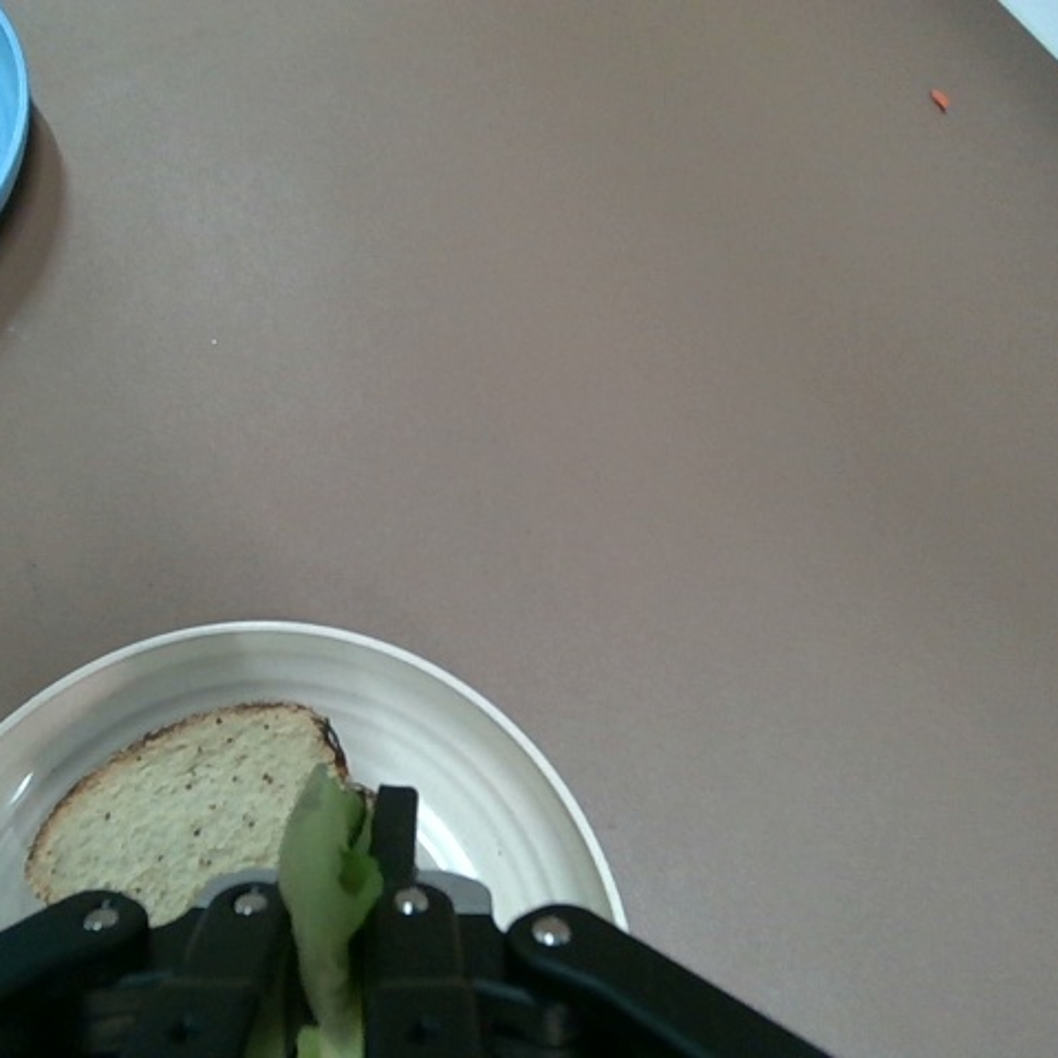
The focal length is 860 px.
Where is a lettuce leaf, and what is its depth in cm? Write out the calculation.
Location: (331, 882)
Edge pixels: (287, 911), (369, 911)
Apparent size = 369 - 287 = 82 px
Physical size ≈ 1.1 cm
Distance from the camera = focal length · physical size / apparent size = 860 · 1.1 / 82 = 11.5 cm
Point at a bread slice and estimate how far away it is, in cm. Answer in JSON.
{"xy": [164, 827], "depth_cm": 23.0}
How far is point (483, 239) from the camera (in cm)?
32.2
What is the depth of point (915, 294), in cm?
32.1
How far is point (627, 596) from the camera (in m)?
0.276
